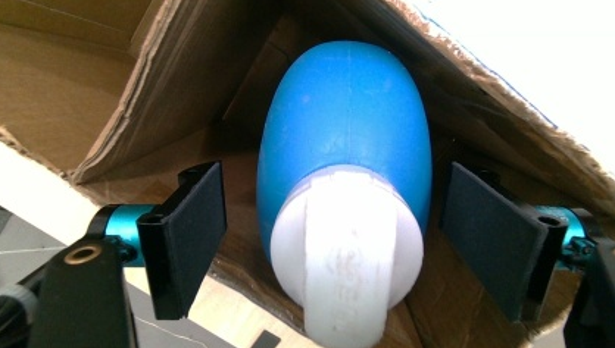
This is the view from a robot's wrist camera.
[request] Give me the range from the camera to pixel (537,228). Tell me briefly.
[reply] About 6.6 centimetres from the camera.
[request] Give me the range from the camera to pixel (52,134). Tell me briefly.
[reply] About 10.7 centimetres from the camera.
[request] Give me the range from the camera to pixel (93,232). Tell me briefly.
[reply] About 7.2 centimetres from the camera.
